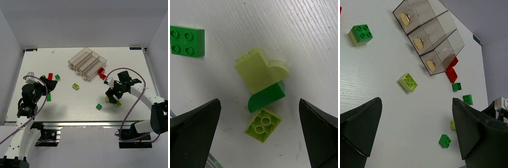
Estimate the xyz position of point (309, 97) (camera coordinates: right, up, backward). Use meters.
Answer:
(0.075, -0.018, -0.190)

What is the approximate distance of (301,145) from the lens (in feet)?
0.72

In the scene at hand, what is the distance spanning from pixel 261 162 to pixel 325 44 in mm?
209

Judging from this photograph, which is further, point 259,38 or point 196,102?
point 196,102

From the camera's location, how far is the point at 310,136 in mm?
108

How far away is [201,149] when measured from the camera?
0.11 metres

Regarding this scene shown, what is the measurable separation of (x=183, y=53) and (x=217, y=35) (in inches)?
1.77

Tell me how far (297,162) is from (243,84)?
0.520 feet

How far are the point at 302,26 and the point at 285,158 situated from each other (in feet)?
0.66

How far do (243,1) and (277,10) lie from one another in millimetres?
39

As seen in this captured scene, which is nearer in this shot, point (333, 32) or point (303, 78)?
point (333, 32)

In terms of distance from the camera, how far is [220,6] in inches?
6.61

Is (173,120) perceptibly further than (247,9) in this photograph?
No

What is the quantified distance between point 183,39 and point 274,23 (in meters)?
0.10

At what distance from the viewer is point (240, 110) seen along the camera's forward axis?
0.701 feet

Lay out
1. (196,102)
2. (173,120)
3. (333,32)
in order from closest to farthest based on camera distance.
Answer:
(173,120)
(333,32)
(196,102)

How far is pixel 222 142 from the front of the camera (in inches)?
9.52

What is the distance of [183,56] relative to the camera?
7.79 inches

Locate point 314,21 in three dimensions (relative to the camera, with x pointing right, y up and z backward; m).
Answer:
(0.067, 0.069, -0.157)

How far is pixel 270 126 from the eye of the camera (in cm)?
19.5

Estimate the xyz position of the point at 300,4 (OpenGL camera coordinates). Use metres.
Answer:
(0.050, 0.086, -0.153)

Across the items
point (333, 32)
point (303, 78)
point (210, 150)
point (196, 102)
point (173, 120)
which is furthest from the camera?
point (210, 150)

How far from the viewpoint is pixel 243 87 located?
0.20 meters
